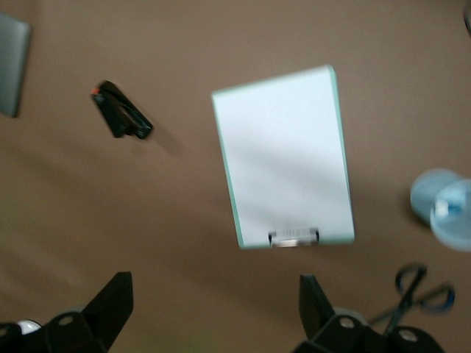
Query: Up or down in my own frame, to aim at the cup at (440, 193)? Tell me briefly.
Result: Camera frame says up.
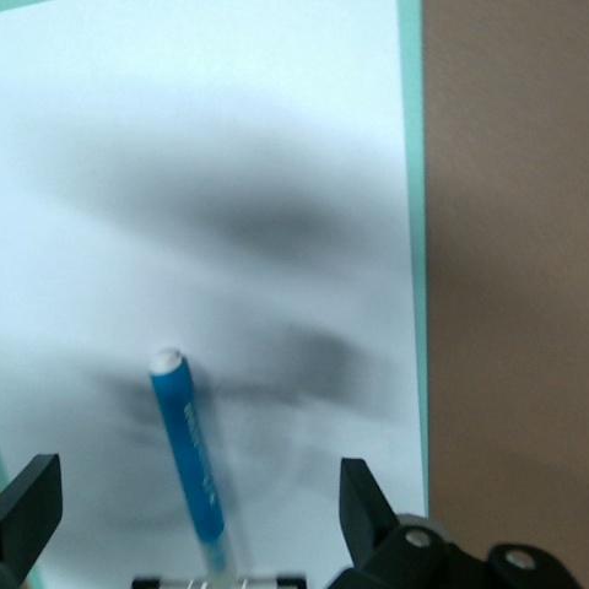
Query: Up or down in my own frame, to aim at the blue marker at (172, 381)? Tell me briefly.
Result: Camera frame says up.
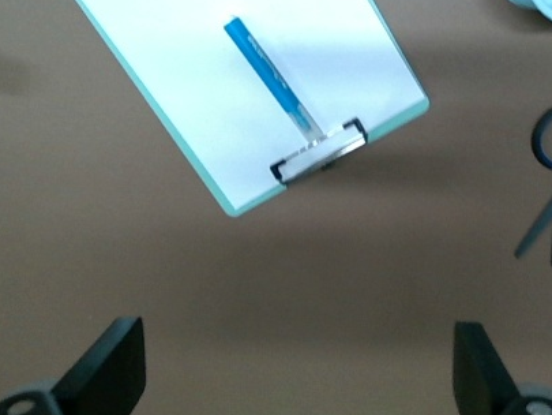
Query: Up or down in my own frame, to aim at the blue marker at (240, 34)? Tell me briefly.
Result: Camera frame says up.
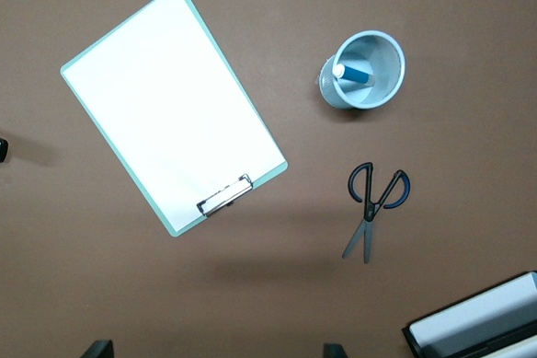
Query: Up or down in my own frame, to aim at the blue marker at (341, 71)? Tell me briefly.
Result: Camera frame says up.
